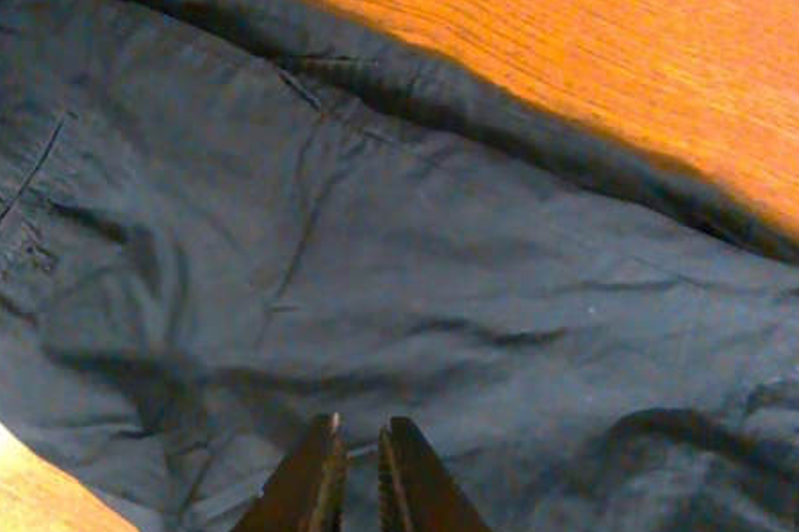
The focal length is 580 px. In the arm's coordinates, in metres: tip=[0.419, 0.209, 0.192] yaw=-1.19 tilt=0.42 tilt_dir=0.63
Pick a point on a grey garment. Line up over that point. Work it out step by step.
Grey garment: at (230, 227)
Spot straight below the gripper: (402, 295)
Error right in the image ≈ -0.087 m
Error up in the image ≈ 0.033 m
Image right, in the arm's axes = (cos(yaw), sin(yaw)) = (cos(-1.19), sin(-1.19)) = (0.372, -0.928)
Image up, in the arm's axes = (-sin(yaw), cos(yaw)) = (0.928, 0.372)
Move = error right × image right + error up × image up = -0.087 × (0.372, -0.928) + 0.033 × (0.928, 0.372) = (-0.002, 0.093) m
Target = tip + move = (0.419, 0.209) + (-0.002, 0.093) = (0.417, 0.302) m
Length of the move = √((-0.002)² + 0.093²) = 0.093 m
Lined up already (within 0.02 m)? 0.093 ≥ 0.02, so no
